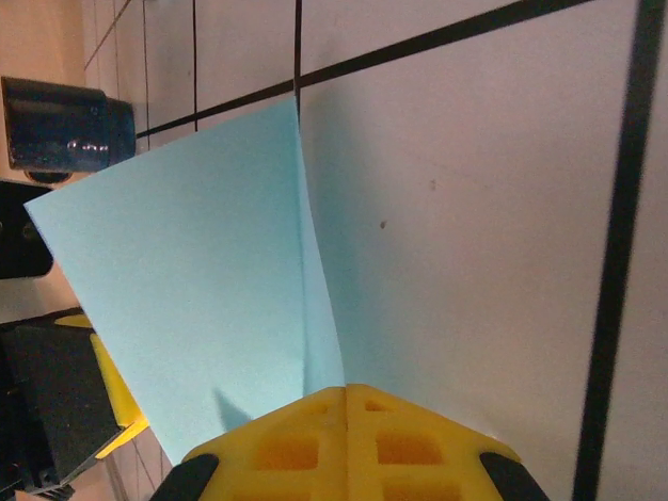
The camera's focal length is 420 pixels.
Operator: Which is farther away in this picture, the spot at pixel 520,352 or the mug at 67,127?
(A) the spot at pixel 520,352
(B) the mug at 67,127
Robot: B
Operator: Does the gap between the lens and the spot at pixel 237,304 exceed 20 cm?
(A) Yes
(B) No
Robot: B
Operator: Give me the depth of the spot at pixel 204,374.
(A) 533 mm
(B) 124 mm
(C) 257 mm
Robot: B
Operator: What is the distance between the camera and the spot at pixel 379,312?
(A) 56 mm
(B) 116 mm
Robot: B
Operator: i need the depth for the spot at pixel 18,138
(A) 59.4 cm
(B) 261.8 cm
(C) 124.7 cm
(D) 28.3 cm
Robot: D
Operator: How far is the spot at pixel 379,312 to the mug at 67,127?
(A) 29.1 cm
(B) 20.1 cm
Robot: A
